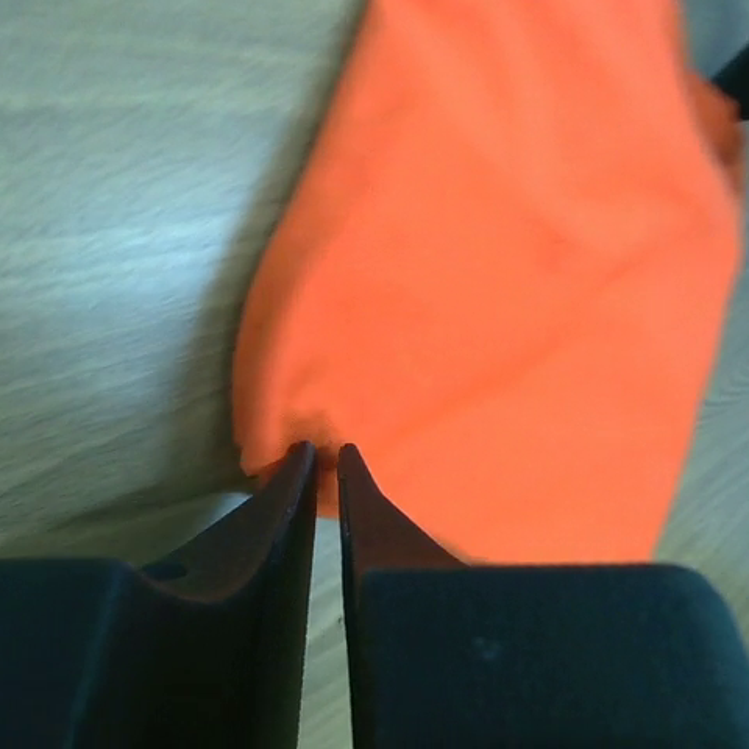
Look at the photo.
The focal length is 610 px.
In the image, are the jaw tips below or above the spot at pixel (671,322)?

Below.

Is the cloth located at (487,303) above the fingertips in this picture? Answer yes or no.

Yes.

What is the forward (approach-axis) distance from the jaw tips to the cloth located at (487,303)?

Around 0.050 m.

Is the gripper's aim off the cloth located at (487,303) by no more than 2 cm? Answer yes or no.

No.

